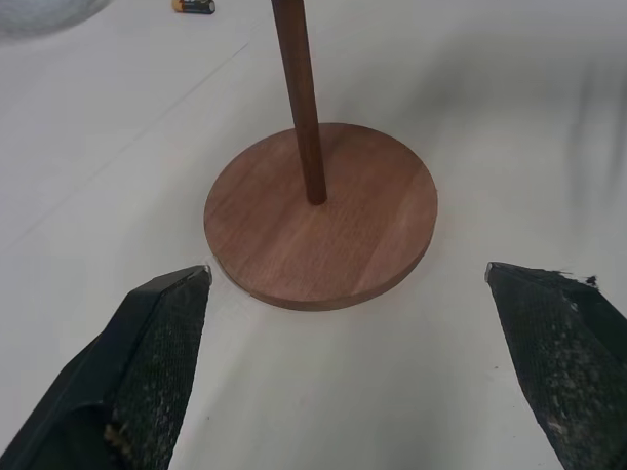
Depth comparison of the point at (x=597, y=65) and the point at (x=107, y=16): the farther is the point at (x=107, y=16).
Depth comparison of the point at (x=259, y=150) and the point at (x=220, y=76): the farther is the point at (x=220, y=76).
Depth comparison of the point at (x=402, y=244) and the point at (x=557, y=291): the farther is the point at (x=402, y=244).
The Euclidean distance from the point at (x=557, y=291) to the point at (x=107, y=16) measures fifty-two centimetres.
